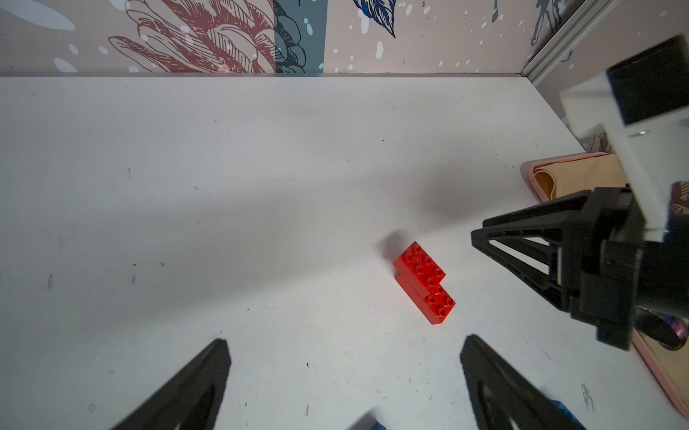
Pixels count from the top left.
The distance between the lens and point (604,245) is 5.6 in.
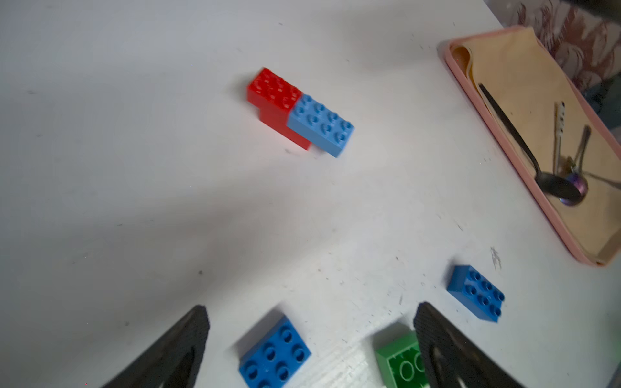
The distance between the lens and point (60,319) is 6.2 in.
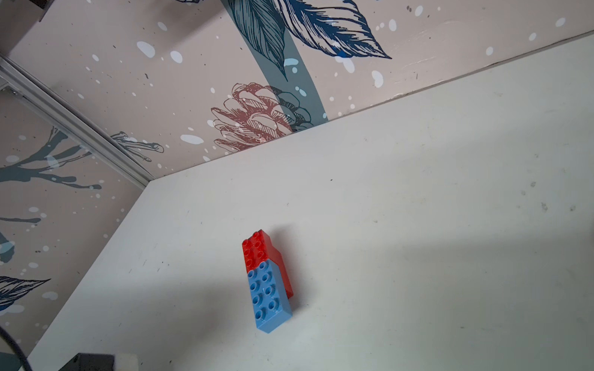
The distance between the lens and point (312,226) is 13.3 in.
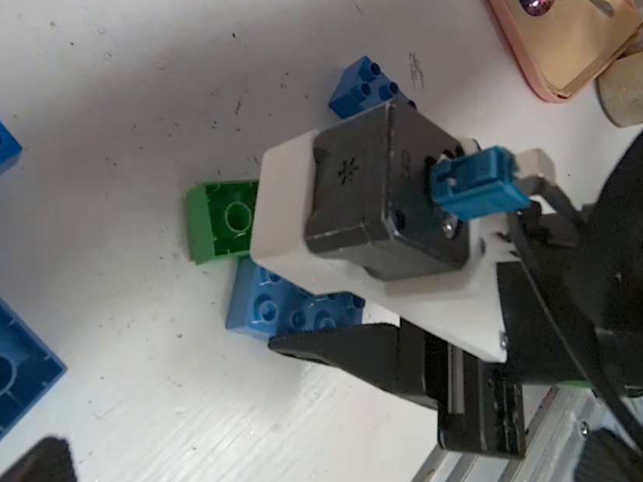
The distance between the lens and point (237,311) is 9.5 in.
